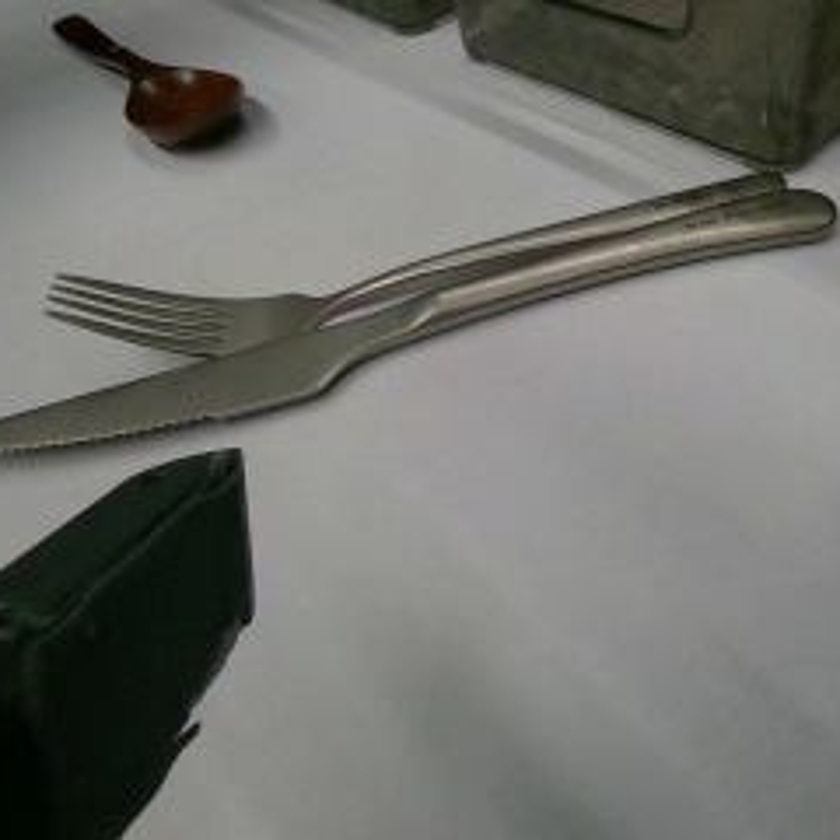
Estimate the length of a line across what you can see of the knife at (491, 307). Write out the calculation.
Physical span ~ 20.8 cm
Opposite edges: (13, 450), (832, 207)
Span in the image = sqrt((832 - 13)**2 + (450 - 207)**2) = 854 px
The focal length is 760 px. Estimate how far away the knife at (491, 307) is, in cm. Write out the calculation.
Distance = focal length * physical span / span in the image = 760 * 20.8 / 854 = 18.5 cm
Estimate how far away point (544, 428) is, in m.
0.165
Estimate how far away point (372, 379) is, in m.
0.184
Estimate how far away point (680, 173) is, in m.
0.218
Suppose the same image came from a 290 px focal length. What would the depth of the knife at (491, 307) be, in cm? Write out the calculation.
Distance = focal length * physical span / span in the image = 290 * 20.8 / 854 = 7.1 cm
